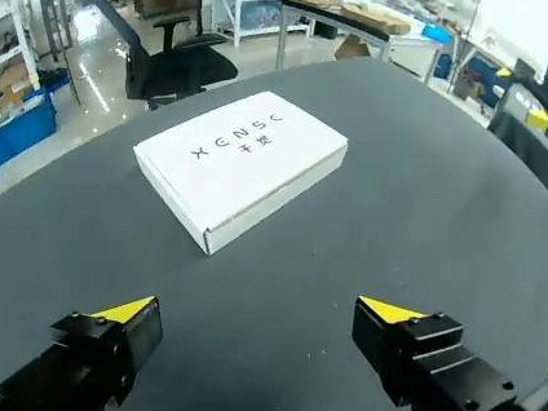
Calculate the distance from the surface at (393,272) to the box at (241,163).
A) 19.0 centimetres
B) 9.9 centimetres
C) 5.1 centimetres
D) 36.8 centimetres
A)
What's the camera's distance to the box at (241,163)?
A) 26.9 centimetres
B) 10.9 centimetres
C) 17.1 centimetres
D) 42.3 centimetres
A)
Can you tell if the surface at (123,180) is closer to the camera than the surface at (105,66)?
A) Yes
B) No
A)
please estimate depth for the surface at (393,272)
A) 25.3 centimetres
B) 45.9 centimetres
A)
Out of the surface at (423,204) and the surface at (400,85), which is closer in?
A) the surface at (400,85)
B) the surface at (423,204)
B)
